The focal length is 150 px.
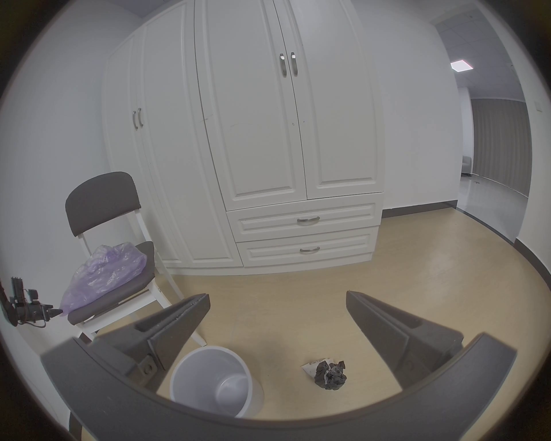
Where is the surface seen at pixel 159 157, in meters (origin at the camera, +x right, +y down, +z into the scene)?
(-0.596, -0.325, 0.608)

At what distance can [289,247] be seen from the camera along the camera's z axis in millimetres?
798

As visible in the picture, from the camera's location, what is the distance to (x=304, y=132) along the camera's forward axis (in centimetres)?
55.7

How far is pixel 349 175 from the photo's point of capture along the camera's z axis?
622 mm

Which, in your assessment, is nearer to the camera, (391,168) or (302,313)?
(302,313)

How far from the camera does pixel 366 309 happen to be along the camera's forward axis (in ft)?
0.227

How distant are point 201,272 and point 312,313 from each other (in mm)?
765

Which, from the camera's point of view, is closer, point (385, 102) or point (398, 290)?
point (398, 290)

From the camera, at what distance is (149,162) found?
2.020ft

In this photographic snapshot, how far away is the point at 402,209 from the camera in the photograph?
122.3cm

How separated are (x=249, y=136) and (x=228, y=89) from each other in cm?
23.4

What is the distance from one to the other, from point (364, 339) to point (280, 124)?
93.7 centimetres

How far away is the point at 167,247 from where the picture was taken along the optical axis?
85.1 cm

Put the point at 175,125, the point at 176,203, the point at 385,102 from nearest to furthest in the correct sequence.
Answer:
the point at 175,125
the point at 176,203
the point at 385,102

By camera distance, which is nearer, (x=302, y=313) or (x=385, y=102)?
(x=302, y=313)

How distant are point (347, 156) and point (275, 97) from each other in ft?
1.290

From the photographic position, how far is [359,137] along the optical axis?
21.46 inches

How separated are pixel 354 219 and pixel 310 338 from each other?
0.587m

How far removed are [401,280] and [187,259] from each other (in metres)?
1.302

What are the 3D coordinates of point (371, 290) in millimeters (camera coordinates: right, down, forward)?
(492, 357, 644)

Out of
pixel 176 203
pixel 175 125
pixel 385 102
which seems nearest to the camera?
pixel 175 125

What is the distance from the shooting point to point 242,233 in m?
0.770

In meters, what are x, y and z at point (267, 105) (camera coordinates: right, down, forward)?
(-0.033, -0.470, 0.516)
